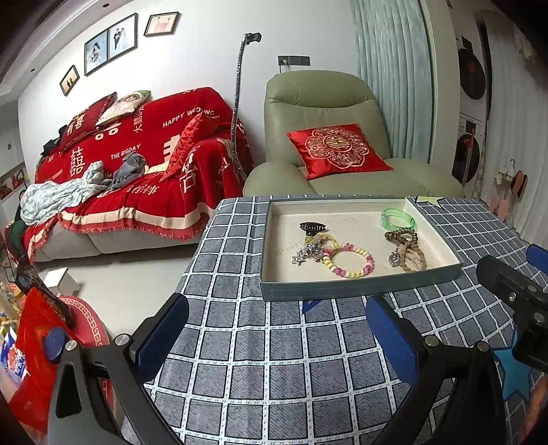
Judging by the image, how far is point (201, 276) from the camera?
28.1cm

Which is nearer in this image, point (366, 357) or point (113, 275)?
point (366, 357)

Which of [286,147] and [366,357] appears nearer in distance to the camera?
[366,357]

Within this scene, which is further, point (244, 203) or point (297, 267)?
point (244, 203)

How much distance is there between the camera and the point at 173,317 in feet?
0.267

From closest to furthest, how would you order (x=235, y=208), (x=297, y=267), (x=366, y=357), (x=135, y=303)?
(x=366, y=357), (x=297, y=267), (x=235, y=208), (x=135, y=303)

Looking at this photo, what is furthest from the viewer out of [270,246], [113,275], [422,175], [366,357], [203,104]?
[203,104]

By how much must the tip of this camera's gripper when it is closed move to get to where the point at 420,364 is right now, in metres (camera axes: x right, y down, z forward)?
(0.050, 0.010, -0.080)

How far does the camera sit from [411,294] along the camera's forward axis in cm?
22.8

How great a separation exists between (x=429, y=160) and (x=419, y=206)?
3.053 ft

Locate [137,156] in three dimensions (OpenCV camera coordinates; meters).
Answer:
(-0.954, -0.534, 1.156)

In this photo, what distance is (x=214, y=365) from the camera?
0.181 m

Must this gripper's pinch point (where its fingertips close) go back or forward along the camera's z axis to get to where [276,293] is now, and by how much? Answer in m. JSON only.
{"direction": "forward", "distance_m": 0.105}

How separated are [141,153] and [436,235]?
166.8 centimetres

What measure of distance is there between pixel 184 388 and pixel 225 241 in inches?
9.34

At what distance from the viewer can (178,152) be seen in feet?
2.990

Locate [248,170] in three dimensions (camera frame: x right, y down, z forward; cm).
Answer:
(-19.8, -44.6, 142.9)

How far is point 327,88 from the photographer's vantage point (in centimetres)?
103.0

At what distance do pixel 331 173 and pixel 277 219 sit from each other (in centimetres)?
55.4

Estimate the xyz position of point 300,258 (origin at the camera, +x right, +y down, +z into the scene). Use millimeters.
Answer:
(34, 34, 292)

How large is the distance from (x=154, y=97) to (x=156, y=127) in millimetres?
427

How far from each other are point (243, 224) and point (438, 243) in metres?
0.354

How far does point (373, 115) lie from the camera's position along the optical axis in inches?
42.63

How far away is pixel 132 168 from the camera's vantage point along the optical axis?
1108 millimetres

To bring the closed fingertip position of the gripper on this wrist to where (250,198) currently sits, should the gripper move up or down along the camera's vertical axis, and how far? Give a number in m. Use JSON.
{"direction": "up", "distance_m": 0.115}

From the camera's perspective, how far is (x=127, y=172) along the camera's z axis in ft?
3.556

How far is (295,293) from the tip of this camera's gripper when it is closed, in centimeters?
11.1
